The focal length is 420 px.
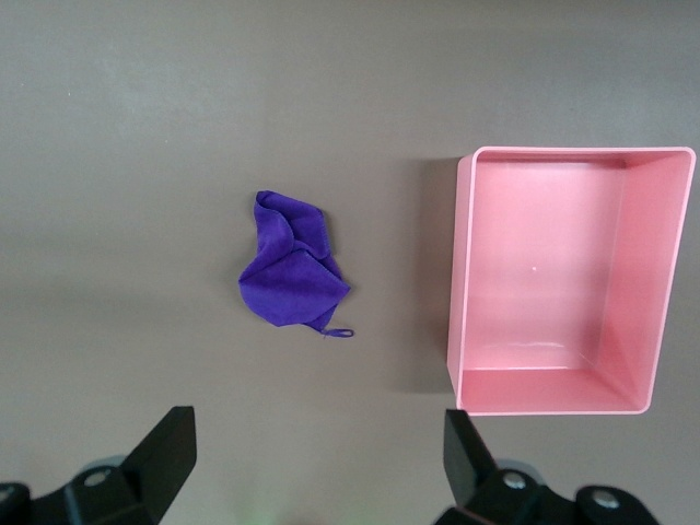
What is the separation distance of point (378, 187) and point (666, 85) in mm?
380

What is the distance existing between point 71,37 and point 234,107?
0.210m

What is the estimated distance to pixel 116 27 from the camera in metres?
0.507

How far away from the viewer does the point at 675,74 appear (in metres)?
0.522

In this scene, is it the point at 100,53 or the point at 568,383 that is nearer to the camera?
the point at 100,53

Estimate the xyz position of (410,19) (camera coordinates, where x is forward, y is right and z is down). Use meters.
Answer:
(0.506, 0.070, -0.296)

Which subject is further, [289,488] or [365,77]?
[289,488]

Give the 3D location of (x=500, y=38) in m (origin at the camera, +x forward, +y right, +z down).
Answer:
(0.512, 0.180, -0.275)

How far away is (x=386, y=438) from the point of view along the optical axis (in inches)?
25.17

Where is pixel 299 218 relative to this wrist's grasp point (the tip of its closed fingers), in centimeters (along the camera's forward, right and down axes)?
(37.9, -5.8, -11.9)

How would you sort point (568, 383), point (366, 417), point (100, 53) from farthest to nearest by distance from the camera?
point (366, 417) → point (568, 383) → point (100, 53)

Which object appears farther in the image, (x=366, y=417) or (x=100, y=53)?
(x=366, y=417)

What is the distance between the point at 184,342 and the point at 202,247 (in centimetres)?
14.4

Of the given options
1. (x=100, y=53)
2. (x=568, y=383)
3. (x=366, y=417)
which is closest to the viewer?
(x=100, y=53)

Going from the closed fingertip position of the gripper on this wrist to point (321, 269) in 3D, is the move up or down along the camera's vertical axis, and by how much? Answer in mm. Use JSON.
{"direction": "up", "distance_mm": 53}

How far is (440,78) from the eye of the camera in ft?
1.712

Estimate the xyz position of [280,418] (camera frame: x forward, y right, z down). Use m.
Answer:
(0.631, -0.108, 0.230)

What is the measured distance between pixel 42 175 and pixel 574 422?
0.825 meters

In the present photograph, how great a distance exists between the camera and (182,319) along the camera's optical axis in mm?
594

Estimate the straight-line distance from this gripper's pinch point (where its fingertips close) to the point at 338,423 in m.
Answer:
0.502

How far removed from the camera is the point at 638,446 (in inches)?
25.35

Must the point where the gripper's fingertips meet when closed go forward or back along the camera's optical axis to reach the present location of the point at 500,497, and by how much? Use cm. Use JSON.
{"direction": "back", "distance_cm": 6.6}

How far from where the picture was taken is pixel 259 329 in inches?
23.55

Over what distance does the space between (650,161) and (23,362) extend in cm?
88.2

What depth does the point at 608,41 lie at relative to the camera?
513 millimetres

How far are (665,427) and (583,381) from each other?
0.604ft

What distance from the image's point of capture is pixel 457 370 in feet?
1.705
